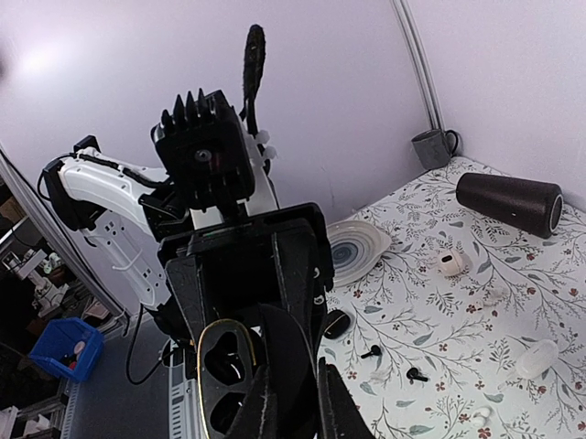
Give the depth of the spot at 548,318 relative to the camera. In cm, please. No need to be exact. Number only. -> 33
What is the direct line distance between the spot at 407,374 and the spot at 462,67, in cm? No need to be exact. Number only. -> 63
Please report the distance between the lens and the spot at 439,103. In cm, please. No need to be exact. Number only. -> 74
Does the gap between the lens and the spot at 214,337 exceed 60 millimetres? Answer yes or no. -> yes
